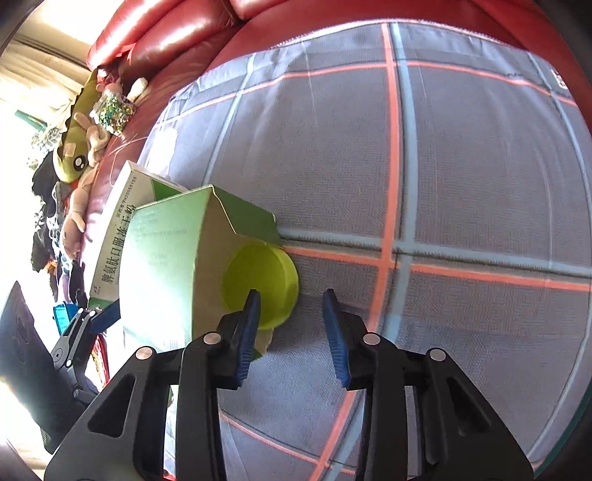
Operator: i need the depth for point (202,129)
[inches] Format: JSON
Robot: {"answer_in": 9.0}
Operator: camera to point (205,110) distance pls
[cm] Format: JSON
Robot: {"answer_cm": 23.6}
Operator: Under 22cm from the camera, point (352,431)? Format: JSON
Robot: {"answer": true}
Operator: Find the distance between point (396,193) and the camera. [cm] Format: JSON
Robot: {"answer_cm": 12.0}
